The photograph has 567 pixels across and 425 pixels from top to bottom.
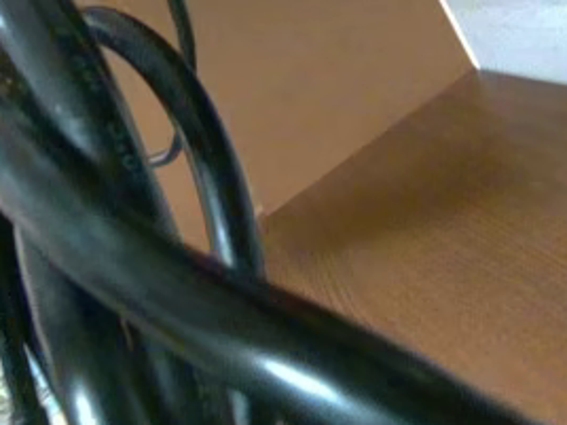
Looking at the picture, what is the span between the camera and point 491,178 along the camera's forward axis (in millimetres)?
834

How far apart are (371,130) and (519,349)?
21.73 inches

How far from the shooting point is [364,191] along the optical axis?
3.213 ft

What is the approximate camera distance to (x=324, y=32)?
1.02 meters

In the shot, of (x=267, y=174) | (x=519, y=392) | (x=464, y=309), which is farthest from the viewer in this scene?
(x=267, y=174)

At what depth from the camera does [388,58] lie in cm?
106.0

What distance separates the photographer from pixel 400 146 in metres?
1.04

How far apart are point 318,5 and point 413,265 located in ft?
1.44

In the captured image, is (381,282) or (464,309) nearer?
(464,309)

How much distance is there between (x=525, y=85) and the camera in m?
0.98

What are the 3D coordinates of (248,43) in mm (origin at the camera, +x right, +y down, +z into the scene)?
(-51, -246, 989)

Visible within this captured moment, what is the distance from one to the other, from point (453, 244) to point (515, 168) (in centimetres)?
13.6

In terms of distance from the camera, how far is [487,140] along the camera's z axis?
0.91m

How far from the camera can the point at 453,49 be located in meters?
1.09

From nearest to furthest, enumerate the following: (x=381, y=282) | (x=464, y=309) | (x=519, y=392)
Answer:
(x=519, y=392) → (x=464, y=309) → (x=381, y=282)

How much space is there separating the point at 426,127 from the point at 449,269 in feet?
1.17

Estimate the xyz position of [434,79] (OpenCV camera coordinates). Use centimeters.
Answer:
(23.8, -21.2, 109.5)

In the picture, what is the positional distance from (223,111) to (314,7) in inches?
7.96

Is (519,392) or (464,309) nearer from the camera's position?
(519,392)

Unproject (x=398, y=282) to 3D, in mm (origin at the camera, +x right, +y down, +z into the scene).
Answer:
(125, 76, 764)

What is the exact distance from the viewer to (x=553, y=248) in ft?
2.22

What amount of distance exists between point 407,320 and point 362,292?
0.293 ft
